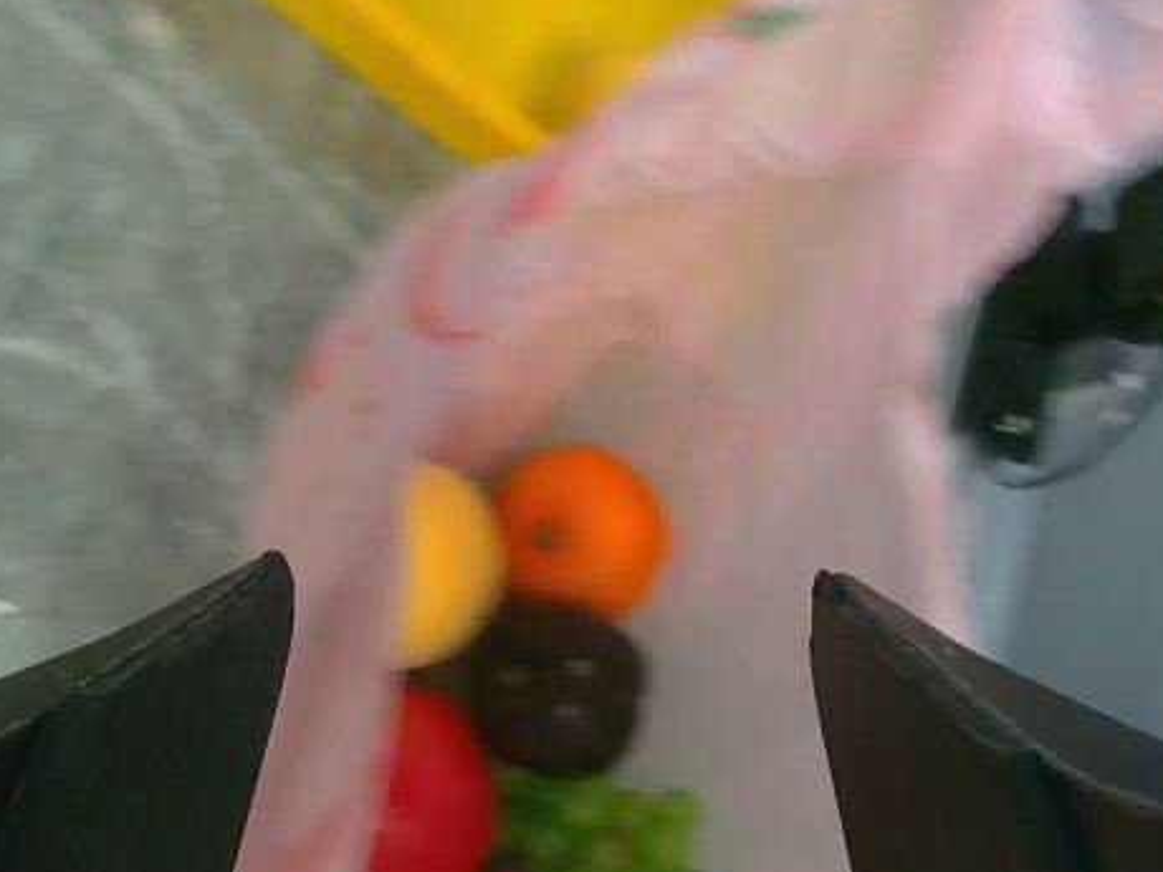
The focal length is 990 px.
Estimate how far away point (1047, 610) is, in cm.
59.9
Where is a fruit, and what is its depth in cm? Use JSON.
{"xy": [542, 696], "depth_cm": 33.3}
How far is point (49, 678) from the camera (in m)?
0.098
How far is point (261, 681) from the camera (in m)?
0.137
